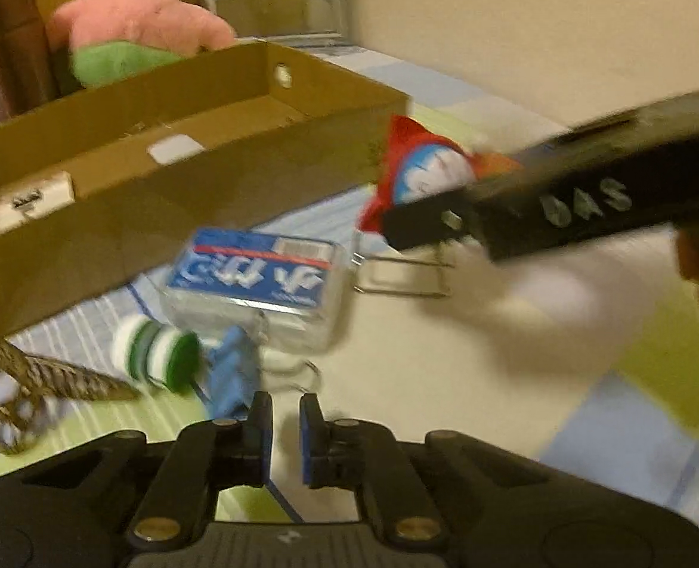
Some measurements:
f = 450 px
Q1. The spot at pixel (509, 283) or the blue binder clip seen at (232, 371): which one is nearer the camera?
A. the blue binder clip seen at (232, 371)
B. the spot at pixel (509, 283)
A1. A. the blue binder clip seen at (232, 371)

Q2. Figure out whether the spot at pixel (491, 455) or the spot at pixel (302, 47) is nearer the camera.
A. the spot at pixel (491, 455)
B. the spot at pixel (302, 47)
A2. A. the spot at pixel (491, 455)

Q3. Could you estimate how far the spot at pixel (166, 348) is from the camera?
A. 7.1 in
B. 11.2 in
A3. A. 7.1 in

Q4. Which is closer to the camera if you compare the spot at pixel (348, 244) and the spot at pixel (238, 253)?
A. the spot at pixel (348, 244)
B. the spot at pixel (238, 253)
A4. B. the spot at pixel (238, 253)

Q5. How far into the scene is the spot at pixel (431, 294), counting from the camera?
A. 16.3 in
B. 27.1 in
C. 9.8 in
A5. C. 9.8 in

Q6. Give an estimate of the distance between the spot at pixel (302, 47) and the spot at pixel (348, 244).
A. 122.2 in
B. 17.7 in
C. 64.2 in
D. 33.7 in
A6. B. 17.7 in

